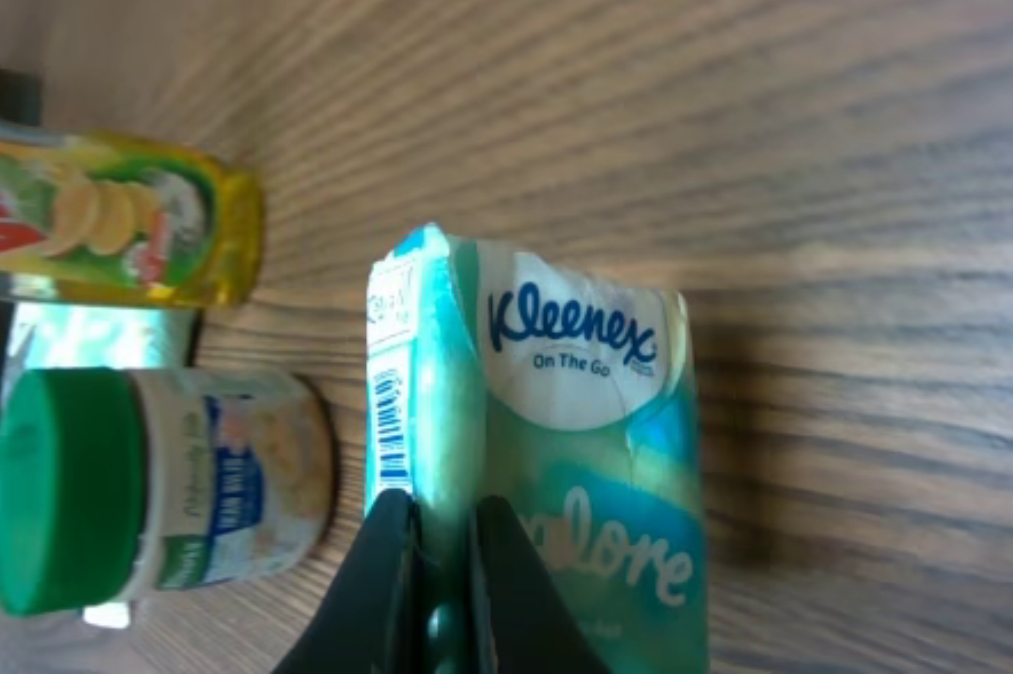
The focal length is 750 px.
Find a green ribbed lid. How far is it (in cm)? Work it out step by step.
Position in the image: (67, 487)
Edges: (67, 370), (67, 608)
Apparent size = 608 - 370 = 238 px
Actual size ≈ 6.1 cm
Depth = focal length × actual size / apparent size = 750 × 6.1 / 238 = 19.2 cm
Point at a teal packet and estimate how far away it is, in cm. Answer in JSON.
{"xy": [530, 365], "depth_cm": 10.5}
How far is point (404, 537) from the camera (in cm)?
7.9
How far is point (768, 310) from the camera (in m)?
0.143
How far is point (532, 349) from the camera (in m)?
0.105
